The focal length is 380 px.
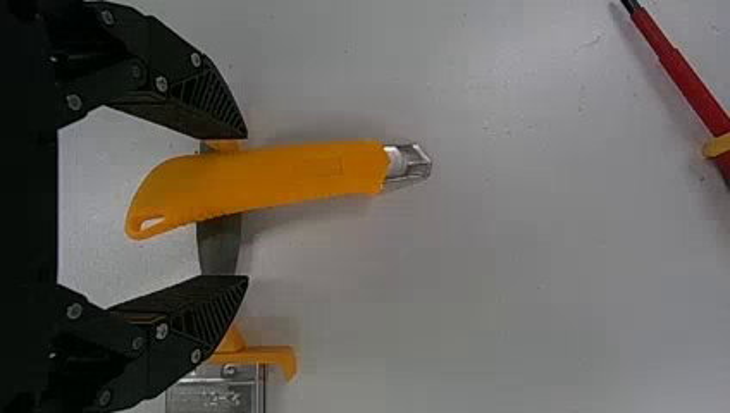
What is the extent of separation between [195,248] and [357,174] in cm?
10.2

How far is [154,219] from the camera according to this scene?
171 millimetres

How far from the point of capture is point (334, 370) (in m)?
0.202

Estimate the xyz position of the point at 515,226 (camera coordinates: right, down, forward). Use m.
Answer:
(0.082, 0.012, 0.212)

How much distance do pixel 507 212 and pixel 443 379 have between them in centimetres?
9.9

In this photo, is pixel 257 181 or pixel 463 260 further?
pixel 463 260

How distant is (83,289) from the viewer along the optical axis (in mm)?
206

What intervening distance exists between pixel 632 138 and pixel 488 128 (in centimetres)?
8.6

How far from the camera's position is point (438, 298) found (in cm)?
20.7

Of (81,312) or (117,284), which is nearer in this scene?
(81,312)

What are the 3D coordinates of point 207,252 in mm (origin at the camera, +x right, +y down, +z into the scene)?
(-85, 25, 194)

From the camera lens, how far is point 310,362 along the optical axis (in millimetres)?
202

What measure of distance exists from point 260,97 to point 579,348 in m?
0.230

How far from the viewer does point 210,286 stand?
0.158 m

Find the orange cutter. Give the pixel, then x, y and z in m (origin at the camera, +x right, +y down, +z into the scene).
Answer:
(284,176), at (-0.042, -0.014, 0.181)

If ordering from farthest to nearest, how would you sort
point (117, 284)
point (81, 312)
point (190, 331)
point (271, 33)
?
point (271, 33) → point (117, 284) → point (190, 331) → point (81, 312)

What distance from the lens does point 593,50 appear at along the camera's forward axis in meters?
0.225

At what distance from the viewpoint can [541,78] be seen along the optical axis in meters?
0.223
